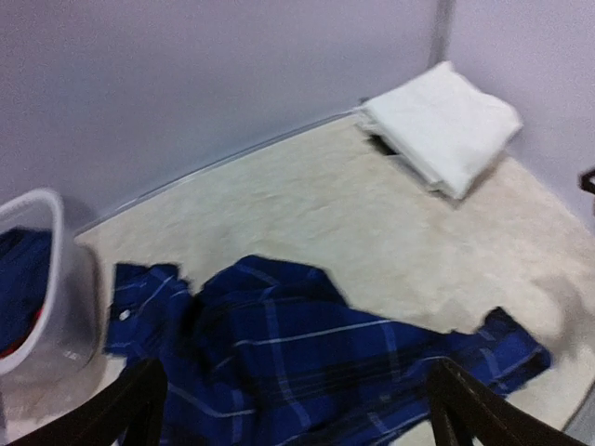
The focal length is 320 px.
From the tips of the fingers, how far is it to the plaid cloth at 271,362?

Roughly 8.7 inches.

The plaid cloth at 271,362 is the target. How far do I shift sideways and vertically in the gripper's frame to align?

1.0 inches left and 6.6 inches down.

